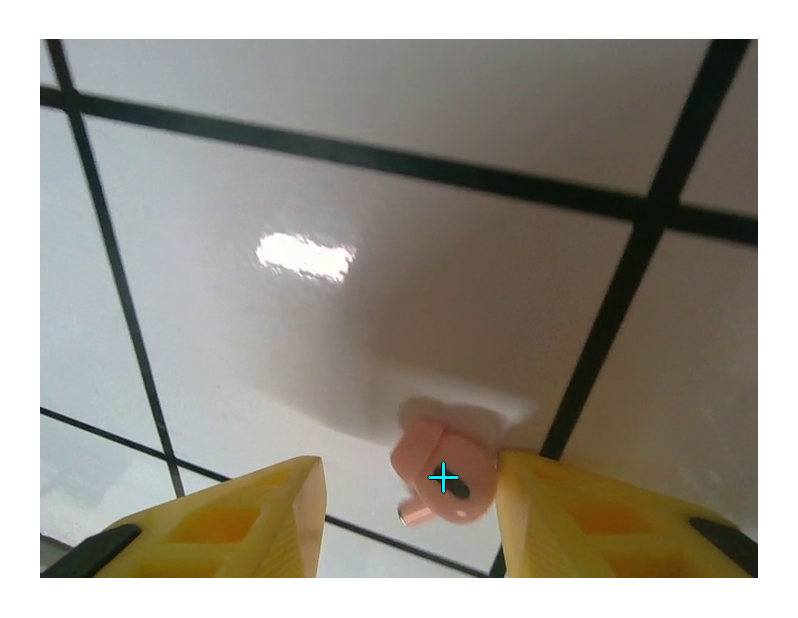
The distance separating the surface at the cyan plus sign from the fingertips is 0.8 centimetres.
